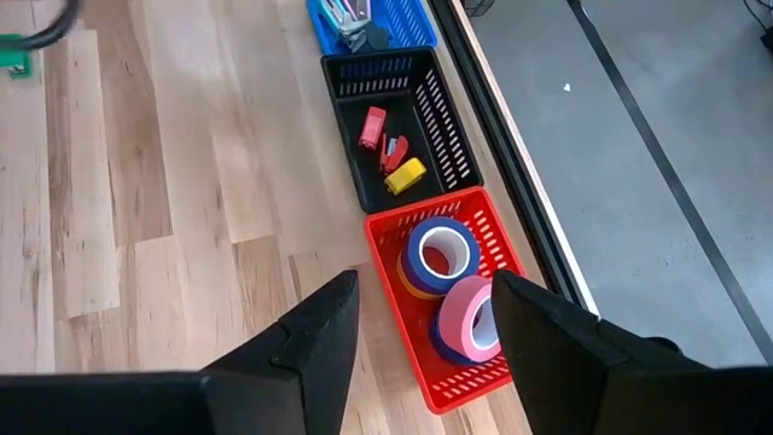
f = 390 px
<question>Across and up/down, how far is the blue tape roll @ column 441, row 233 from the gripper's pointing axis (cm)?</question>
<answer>right: 3.1 centimetres and down: 7.2 centimetres</answer>
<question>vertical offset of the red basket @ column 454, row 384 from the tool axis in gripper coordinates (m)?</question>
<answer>down: 0.177 metres</answer>
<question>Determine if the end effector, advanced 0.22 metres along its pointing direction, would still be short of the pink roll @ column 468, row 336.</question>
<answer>no</answer>
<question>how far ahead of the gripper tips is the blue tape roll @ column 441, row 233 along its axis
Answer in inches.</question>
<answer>around 8.1 inches</answer>
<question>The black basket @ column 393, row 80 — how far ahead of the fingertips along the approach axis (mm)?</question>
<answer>around 335 millimetres</answer>
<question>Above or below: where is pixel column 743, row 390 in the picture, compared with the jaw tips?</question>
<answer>below</answer>
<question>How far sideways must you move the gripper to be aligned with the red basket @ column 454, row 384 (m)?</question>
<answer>right: 0.039 metres</answer>
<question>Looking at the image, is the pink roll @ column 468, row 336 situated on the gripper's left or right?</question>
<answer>right</answer>
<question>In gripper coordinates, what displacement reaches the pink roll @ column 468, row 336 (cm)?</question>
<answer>right: 4.5 centimetres, down: 12.6 centimetres and forward: 14.0 centimetres</answer>
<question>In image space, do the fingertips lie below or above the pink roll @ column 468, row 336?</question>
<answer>above</answer>
